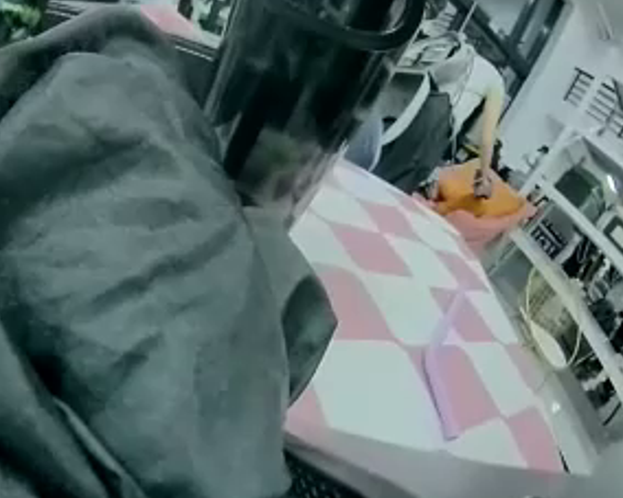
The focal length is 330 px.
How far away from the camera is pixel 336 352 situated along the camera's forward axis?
0.199 metres

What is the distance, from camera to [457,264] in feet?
1.498

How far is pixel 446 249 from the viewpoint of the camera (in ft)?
1.572

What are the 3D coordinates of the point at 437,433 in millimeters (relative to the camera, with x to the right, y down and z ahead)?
(81, 104, 196)

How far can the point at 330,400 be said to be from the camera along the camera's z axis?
6.70 inches

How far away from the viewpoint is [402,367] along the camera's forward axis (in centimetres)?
22.6

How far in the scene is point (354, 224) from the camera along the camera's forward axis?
0.355 meters

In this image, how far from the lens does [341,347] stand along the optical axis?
0.668ft

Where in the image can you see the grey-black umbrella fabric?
(47, 303)

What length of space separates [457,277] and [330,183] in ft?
0.610

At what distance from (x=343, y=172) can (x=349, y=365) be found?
1.075ft

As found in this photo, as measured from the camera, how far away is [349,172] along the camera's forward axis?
497 millimetres

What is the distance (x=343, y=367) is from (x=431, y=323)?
0.129m

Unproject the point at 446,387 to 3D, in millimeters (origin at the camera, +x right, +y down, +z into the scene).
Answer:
(96, 90, 233)
